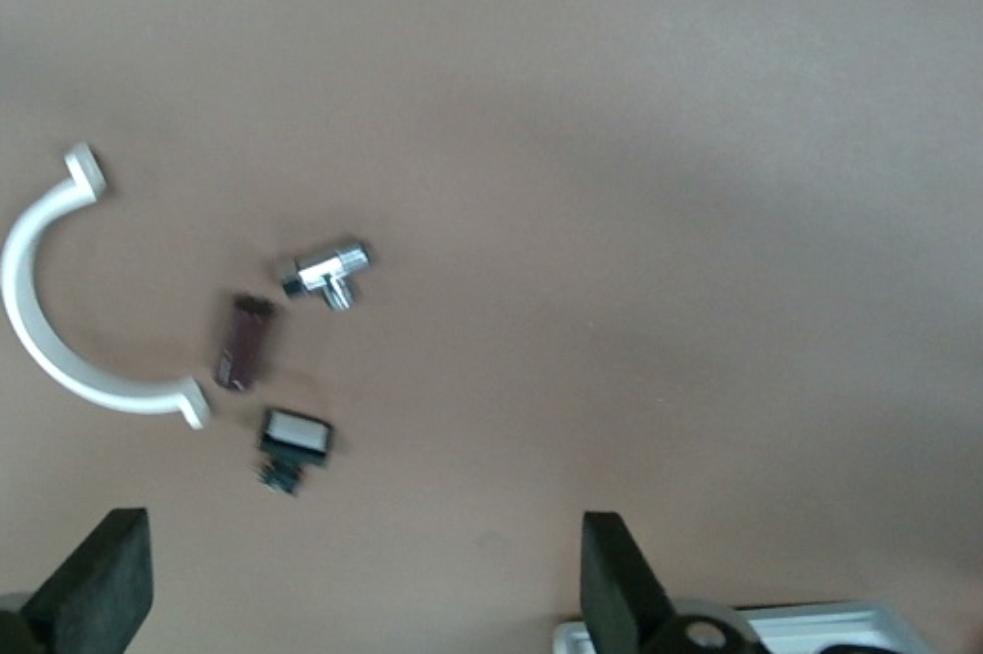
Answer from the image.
Can you tell if your hand is to the right of the brown strip seen at 242,342?
a. Yes b. No

a. Yes

Is the gap between the gripper fingertips and the metal fitting seen at 331,272 at most 9 inches, measured in a straight line?
a. Yes b. No

b. No

with the gripper stationary, does the small black switch seen at 299,441 need to move left to line up with it?
a. Yes b. No

b. No

Would the gripper's fingertips need to travel 8.8 inches or less in a straight line to reach the white curved clamp seen at 27,311?
a. Yes b. No

b. No

Toward the small black switch seen at 299,441 in the image: is the white curved clamp seen at 27,311 moved up or down?
a. down b. up

a. down

Say the robot moves its gripper 6 inches forward in the direction it's pointing. Would the fingertips end up short of where they'd be level with the small black switch seen at 299,441?
a. No b. Yes

b. Yes

